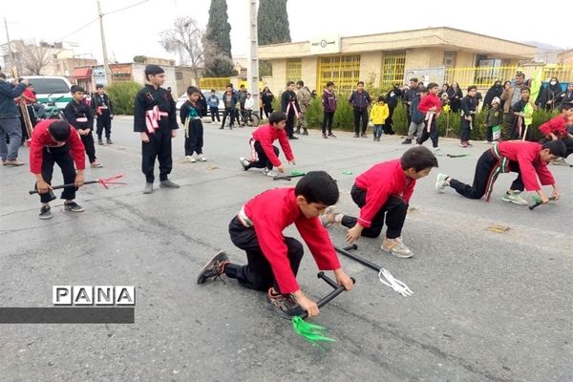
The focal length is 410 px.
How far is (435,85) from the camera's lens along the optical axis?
10.1 metres

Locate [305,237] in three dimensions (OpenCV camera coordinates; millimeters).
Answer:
(125, 311, 2762)

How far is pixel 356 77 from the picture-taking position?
23.7 meters

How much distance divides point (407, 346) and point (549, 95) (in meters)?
12.8

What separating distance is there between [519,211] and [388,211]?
2477mm

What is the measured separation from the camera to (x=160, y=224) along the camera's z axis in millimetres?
4758

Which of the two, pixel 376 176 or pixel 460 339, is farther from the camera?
pixel 376 176

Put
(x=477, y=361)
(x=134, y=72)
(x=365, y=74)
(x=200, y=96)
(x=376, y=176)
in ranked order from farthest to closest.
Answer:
(x=134, y=72)
(x=365, y=74)
(x=200, y=96)
(x=376, y=176)
(x=477, y=361)

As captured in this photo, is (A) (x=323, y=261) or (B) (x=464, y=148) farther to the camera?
(B) (x=464, y=148)

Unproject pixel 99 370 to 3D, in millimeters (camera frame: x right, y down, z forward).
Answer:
(-1050, 1007, 2314)

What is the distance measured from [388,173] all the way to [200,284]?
6.31ft

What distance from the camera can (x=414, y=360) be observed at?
2.38m

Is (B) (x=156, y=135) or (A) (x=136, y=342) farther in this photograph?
(B) (x=156, y=135)

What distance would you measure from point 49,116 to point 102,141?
1975mm

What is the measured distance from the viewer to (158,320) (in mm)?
2807

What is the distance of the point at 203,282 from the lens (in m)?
3.33

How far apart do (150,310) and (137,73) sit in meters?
43.4

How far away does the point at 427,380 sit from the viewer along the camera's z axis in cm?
223

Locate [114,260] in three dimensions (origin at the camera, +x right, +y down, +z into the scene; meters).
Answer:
(-1.58, 0.64, 3.78)

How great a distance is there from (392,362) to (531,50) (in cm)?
3056

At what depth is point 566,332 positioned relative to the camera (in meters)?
2.66

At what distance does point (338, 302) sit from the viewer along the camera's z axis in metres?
3.05

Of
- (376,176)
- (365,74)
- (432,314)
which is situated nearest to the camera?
(432,314)
